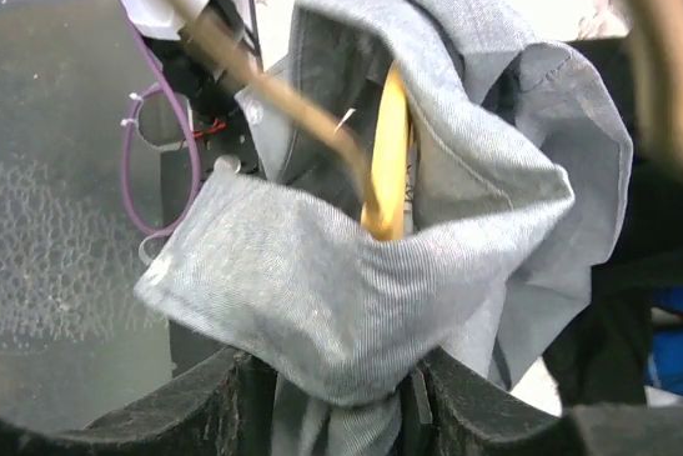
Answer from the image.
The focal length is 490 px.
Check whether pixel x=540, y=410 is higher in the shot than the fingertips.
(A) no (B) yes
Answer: A
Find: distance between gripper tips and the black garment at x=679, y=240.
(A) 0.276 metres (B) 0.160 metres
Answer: A
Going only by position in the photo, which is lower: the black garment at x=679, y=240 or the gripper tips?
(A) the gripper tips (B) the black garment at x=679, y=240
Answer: A
